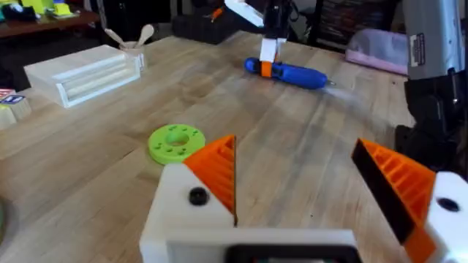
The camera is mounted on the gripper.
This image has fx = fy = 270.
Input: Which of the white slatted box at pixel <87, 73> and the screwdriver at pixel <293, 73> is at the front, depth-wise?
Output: white slatted box
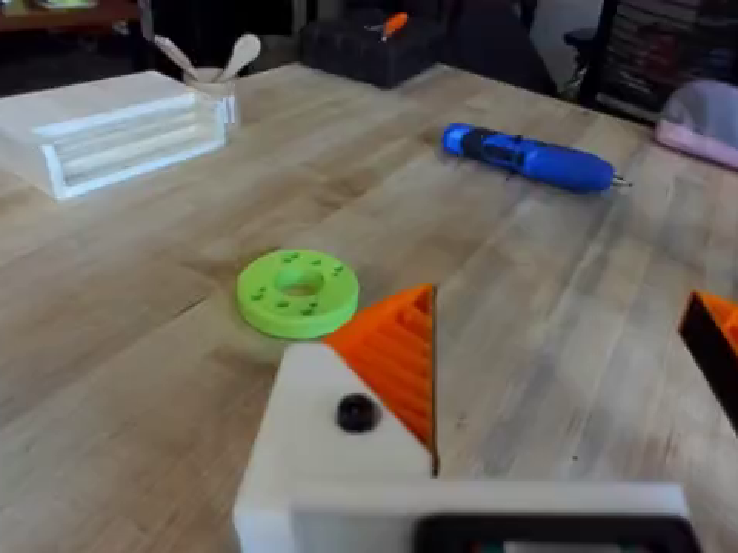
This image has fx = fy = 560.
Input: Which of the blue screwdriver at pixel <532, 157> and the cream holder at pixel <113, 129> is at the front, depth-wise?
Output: cream holder
